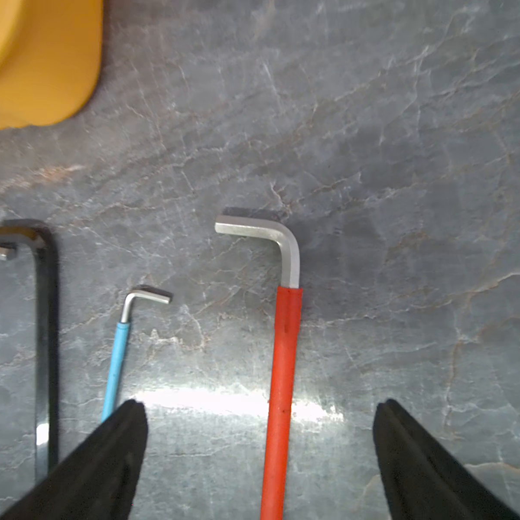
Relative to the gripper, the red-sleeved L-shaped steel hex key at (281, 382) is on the right.
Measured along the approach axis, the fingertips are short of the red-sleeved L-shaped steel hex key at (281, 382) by 5.3 centimeters.
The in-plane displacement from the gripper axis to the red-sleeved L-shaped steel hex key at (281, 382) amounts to 1.4 centimeters to the right and 4.3 centimeters down.
